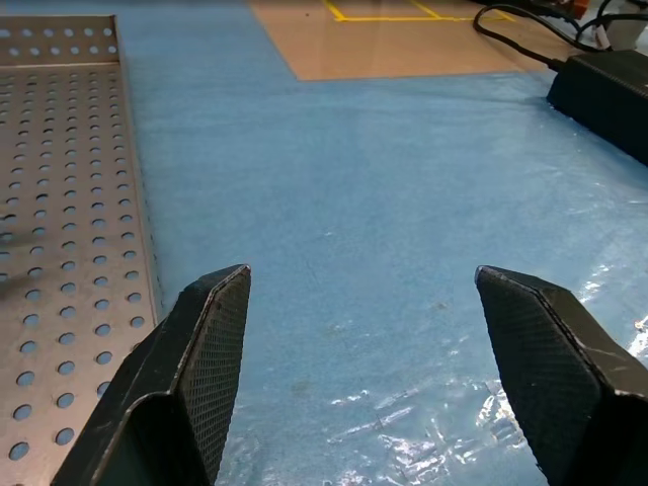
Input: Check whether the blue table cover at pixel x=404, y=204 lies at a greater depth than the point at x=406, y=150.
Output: No.
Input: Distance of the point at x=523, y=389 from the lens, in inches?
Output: In this image, the depth of the point at x=523, y=389 is roughly 3.1 in.
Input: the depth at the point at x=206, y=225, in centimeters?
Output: The point at x=206, y=225 sits 22.5 cm from the camera.
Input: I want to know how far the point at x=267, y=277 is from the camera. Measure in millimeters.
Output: The point at x=267, y=277 sits 205 mm from the camera.
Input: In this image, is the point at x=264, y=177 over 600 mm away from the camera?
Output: No.
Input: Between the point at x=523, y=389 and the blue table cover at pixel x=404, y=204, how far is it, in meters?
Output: The distance separating the blue table cover at pixel x=404, y=204 and the point at x=523, y=389 is roughly 0.189 m.
